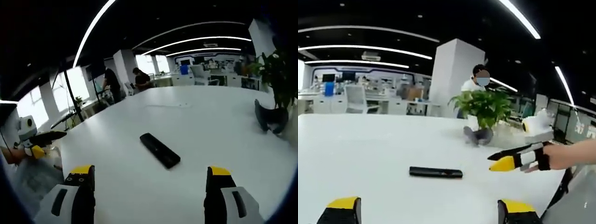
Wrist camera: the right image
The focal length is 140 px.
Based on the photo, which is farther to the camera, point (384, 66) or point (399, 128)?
point (384, 66)

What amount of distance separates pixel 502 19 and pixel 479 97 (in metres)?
2.008

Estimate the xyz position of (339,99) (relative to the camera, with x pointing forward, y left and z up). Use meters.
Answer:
(1.734, 1.667, 0.246)

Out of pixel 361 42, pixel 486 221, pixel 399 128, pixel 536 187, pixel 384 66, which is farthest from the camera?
pixel 384 66

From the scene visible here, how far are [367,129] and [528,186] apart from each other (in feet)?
2.424

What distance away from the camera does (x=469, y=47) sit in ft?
9.000

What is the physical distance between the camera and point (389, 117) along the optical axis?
998 mm

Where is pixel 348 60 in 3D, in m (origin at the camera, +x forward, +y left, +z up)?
(3.561, 3.147, 1.812)

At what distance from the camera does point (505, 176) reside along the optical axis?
0.410 metres

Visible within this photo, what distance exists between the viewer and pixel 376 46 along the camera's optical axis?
10.325 ft

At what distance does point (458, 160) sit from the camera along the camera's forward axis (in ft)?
1.599

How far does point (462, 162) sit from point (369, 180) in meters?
0.315

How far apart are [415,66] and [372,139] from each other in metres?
4.638

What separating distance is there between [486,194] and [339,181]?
14.67 inches

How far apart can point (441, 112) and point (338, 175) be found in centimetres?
256.5

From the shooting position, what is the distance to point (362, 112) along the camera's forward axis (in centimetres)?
164.1

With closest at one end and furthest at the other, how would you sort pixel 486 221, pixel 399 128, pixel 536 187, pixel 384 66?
pixel 486 221 < pixel 536 187 < pixel 399 128 < pixel 384 66

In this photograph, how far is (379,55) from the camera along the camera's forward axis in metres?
3.926

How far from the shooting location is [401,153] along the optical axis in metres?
0.454

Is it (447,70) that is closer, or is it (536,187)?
(536,187)

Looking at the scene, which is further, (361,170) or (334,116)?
(334,116)

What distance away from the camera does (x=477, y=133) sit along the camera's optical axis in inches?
29.50

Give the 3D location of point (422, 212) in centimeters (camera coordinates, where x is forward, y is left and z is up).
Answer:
(21.8, 4.3, -19.2)
